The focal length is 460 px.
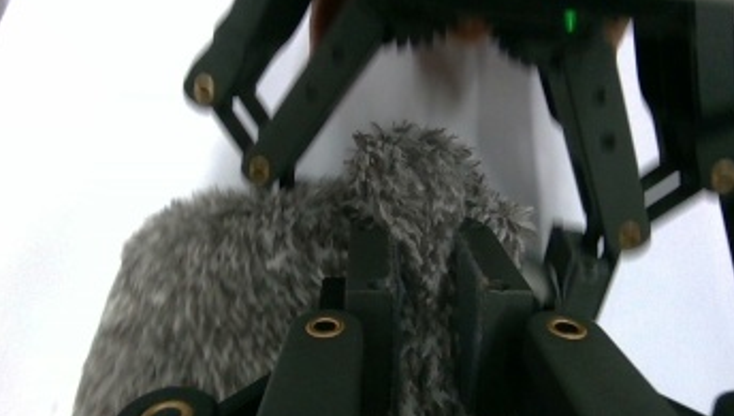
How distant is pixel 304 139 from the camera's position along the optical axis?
114 mm

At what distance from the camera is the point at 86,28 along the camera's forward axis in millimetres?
188

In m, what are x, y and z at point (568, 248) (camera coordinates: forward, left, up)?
(0.110, -0.048, -0.010)

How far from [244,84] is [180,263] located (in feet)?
0.156

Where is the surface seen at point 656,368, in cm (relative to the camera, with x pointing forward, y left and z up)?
(13.7, -8.8, -4.9)

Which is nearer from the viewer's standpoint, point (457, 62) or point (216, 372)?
point (216, 372)

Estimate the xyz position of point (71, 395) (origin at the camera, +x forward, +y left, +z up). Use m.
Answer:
(0.140, 0.090, -0.057)

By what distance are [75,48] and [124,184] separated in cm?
6.5

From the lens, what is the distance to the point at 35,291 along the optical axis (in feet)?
0.499

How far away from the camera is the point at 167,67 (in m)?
0.181

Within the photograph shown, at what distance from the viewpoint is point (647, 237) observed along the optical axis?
105 mm

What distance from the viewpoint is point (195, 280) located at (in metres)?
0.095

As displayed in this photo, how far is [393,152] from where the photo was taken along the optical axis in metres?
0.101

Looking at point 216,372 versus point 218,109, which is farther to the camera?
point 218,109

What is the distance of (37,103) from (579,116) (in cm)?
18.8

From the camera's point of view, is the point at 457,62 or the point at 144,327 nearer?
the point at 144,327

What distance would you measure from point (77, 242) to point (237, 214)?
0.290ft

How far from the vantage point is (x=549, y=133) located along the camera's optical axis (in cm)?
16.6

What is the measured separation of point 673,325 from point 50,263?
0.203m

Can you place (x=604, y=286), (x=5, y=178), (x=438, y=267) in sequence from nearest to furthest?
(x=438, y=267), (x=604, y=286), (x=5, y=178)

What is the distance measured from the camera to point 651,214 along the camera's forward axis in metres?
0.107

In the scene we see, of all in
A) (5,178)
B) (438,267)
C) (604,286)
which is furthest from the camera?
(5,178)

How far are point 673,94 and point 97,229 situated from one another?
17.1 cm
